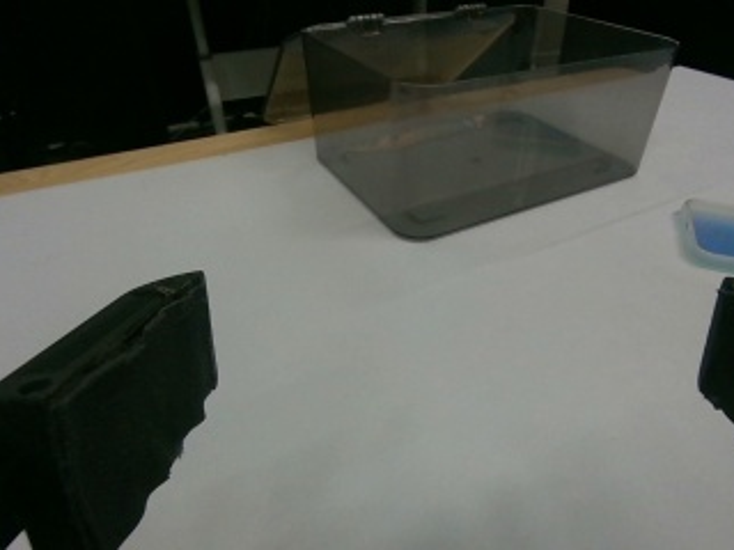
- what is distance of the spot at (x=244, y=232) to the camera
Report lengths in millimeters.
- Roughly 335 millimeters
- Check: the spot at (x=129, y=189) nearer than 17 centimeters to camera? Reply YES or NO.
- NO
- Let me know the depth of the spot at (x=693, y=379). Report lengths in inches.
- Roughly 8.7 inches
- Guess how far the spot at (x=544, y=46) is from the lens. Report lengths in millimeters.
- Roughly 445 millimeters
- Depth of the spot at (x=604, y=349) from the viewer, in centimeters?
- Roughly 23.8 centimeters
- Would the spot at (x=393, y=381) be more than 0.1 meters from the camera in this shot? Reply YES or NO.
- YES
